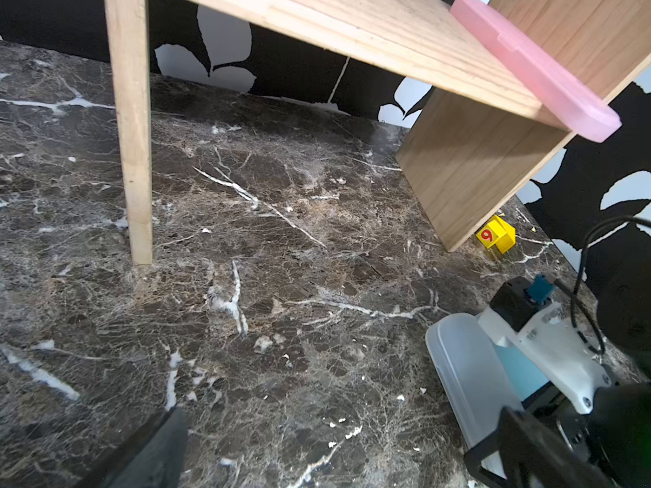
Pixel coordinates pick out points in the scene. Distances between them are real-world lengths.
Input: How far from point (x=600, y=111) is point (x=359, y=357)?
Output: 288 millimetres
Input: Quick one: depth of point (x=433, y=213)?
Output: 475 millimetres
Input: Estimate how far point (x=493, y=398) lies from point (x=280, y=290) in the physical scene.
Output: 220 millimetres
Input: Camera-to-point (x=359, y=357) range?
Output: 299 millimetres
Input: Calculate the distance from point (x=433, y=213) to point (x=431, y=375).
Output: 242 millimetres
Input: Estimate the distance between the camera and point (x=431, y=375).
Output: 316 millimetres
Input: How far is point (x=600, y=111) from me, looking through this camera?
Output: 245 millimetres
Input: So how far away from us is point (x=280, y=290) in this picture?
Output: 312 millimetres
